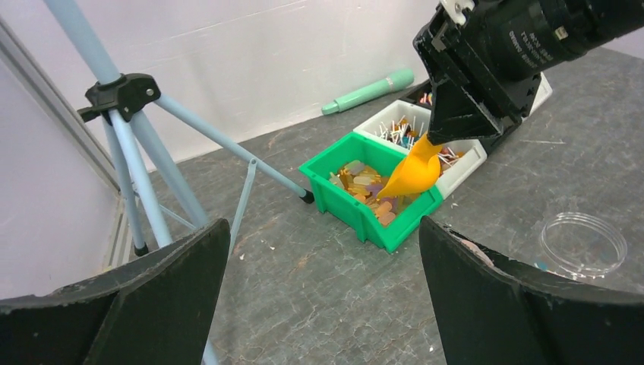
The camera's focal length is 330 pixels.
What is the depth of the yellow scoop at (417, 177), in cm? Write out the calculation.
Real span ≈ 4.3 cm
Edges: (399, 163), (429, 187)
Span in the image = √((429 - 399)² + (187 - 163)²) = 38 px
Depth = focal length × real span / span in the image = 330 × 4.3 / 38 = 37.3 cm
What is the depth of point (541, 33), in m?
0.193
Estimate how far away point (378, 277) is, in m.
0.432
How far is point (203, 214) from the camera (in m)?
0.413
